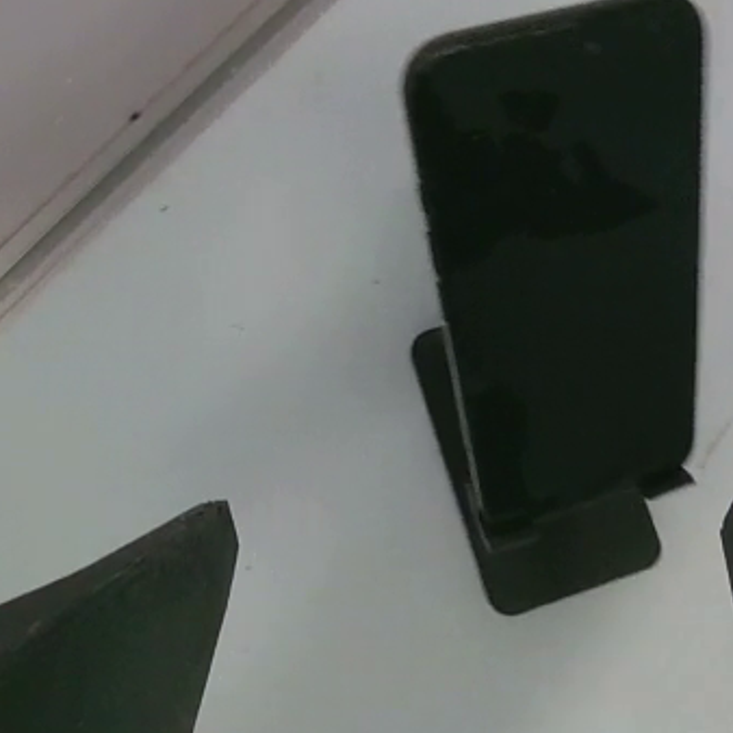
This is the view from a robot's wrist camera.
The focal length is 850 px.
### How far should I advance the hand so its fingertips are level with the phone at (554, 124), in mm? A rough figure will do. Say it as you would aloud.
ninety-three millimetres

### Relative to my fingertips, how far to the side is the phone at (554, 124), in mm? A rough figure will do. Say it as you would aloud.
right by eighteen millimetres

